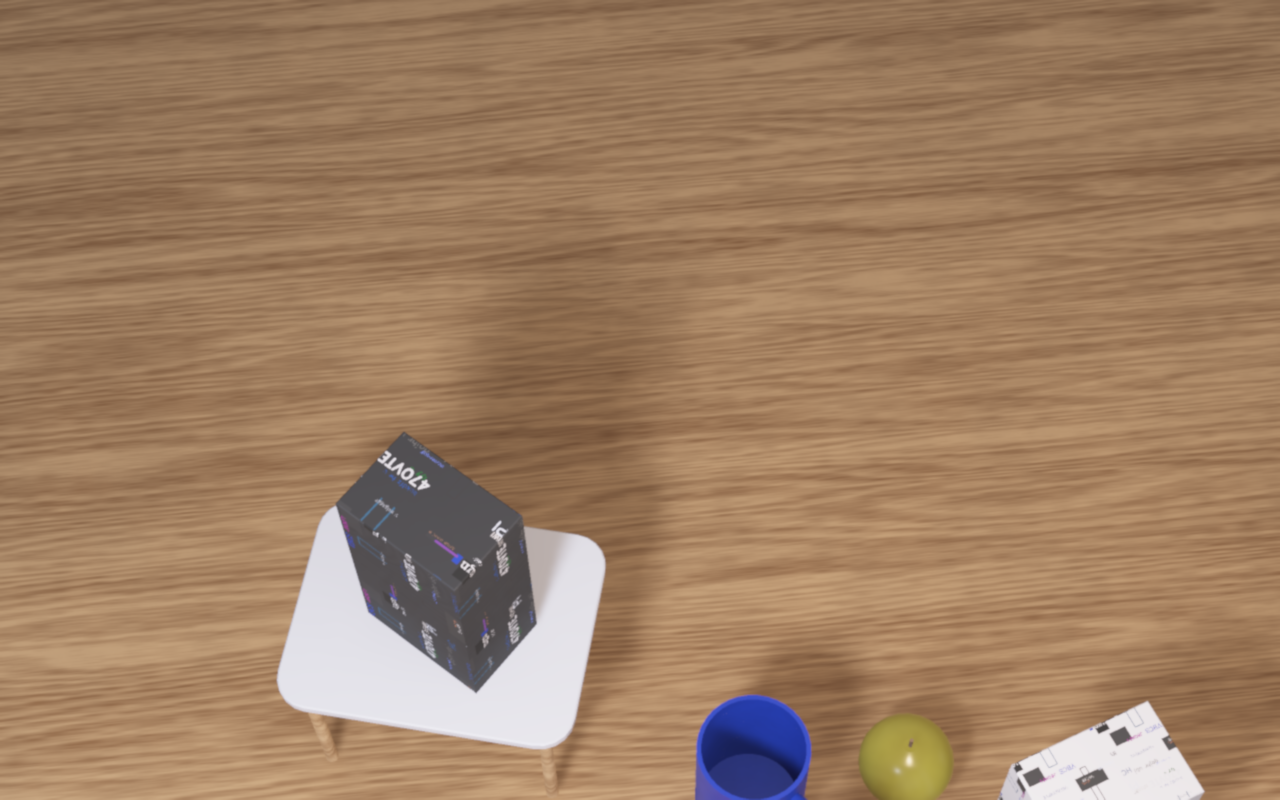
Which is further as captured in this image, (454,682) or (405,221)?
(405,221)

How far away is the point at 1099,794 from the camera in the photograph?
51.33 inches

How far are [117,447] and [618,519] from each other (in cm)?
38.7

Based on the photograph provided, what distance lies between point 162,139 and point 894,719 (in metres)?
0.782

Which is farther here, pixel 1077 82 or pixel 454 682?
pixel 1077 82

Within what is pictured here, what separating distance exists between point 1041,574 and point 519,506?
38.9cm

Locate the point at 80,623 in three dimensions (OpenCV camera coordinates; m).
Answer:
(-0.407, 0.163, 1.553)

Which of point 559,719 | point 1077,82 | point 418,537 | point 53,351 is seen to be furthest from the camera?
point 1077,82

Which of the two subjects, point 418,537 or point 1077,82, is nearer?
point 418,537

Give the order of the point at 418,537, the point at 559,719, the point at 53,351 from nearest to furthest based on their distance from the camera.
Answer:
1. the point at 418,537
2. the point at 559,719
3. the point at 53,351

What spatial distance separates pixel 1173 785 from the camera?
130.6cm

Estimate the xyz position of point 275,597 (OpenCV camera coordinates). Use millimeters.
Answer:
(-267, 145, 1561)

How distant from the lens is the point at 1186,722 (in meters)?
1.505

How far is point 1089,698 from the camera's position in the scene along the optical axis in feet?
4.969

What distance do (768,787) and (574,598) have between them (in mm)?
202

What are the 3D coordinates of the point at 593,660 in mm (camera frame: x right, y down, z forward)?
(-33, 187, 1534)

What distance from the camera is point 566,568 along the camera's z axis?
4.675ft

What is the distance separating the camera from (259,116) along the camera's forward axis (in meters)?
1.779

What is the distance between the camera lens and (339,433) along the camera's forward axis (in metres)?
1.629

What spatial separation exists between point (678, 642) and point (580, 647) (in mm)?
159

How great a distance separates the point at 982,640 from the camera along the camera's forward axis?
1538mm

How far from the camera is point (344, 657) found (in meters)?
1.395

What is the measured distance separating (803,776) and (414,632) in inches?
10.53
